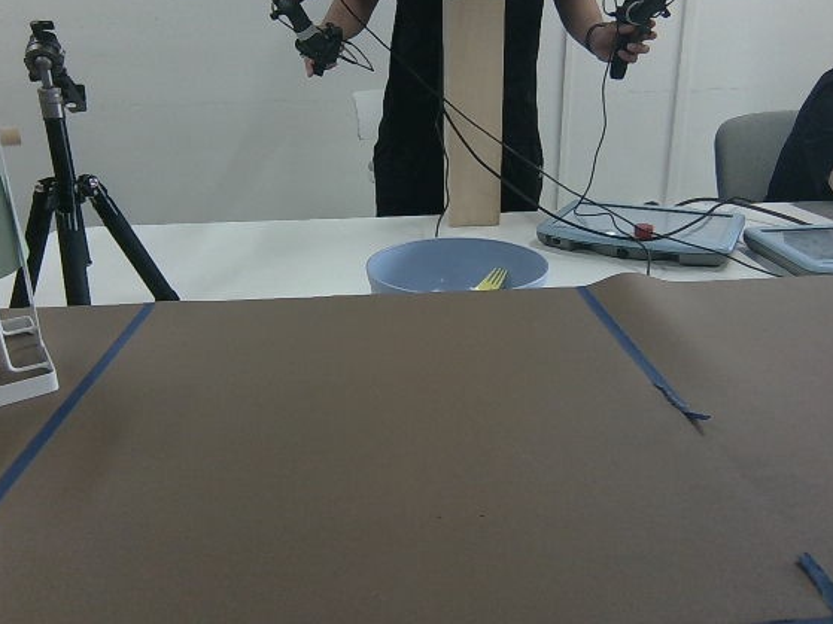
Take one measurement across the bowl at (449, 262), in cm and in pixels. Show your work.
Real span ≈ 19.5 cm
Edge pixels: (367, 268), (544, 260)
Span in the image = √((544 − 367)² + (268 − 260)²) = 177 px
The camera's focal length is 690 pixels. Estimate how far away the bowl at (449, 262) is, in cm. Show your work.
Depth = focal length × real span ÷ span in the image = 690 × 19.5 ÷ 177 = 76.0 cm
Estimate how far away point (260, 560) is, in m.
0.32
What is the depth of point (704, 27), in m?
2.44
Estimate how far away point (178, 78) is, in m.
2.34
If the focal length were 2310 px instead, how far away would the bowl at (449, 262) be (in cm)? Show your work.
Depth = focal length × real span ÷ span in the image = 2310 × 19.5 ÷ 177 = 254.5 cm
